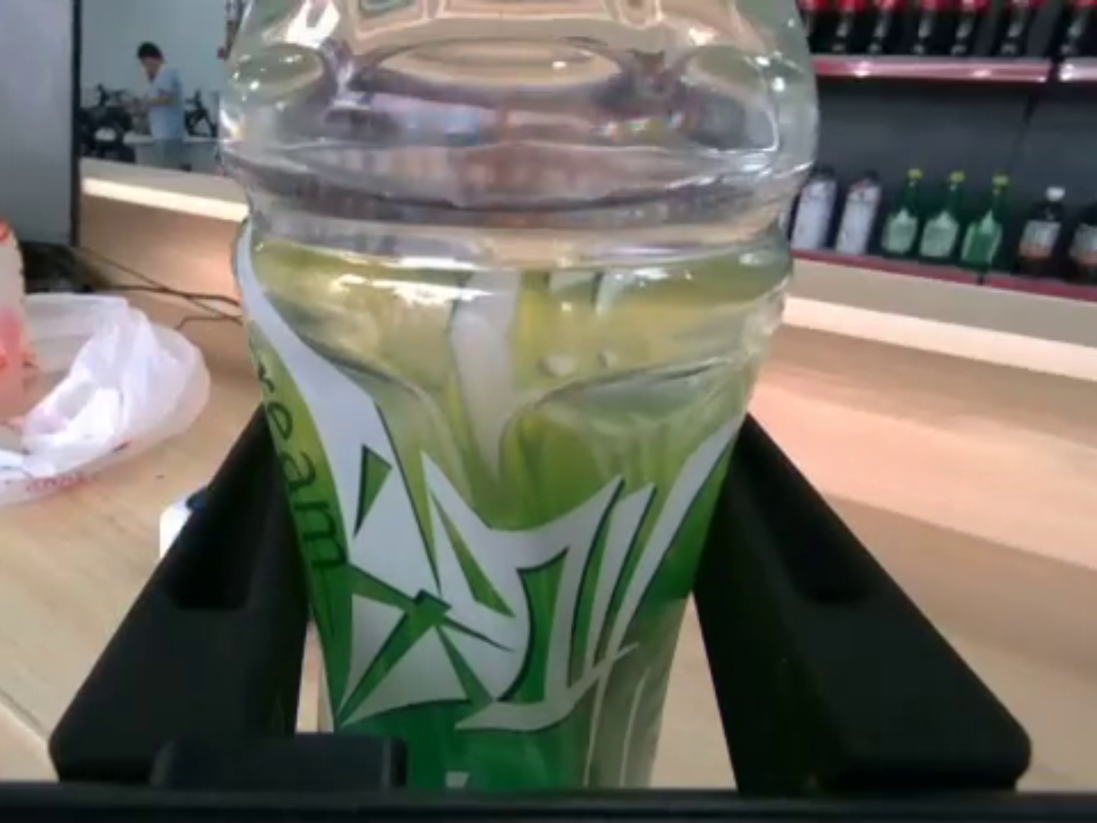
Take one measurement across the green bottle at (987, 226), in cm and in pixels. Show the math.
Physical size ≈ 20.9 cm
Edges: (973, 269), (1005, 174)
Size in the image = √((1005 - 973)² + (269 - 174)²) = 100 px
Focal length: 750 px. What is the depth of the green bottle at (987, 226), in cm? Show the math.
Depth = focal length · physical size / size in the image = 750 · 20.9 / 100 = 156.7 cm
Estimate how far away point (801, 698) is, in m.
0.074
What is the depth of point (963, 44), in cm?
159.1
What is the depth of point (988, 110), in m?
1.701
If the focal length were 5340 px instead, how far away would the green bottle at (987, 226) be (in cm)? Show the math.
Depth = focal length · physical size / size in the image = 5340 · 20.9 / 100 = 1116.1 cm
